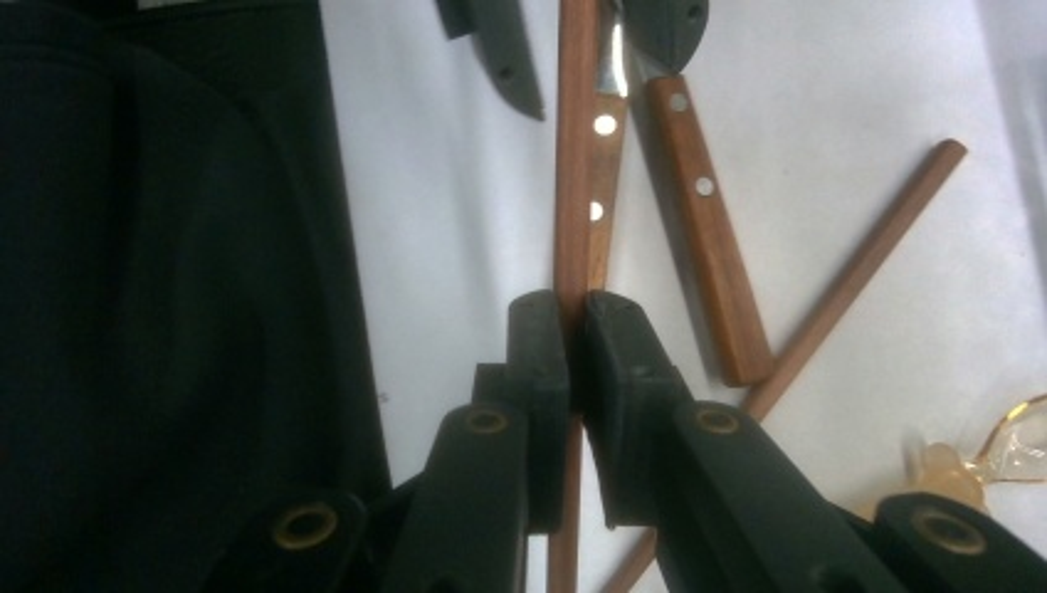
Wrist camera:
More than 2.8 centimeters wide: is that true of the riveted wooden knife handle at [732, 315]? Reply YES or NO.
NO.
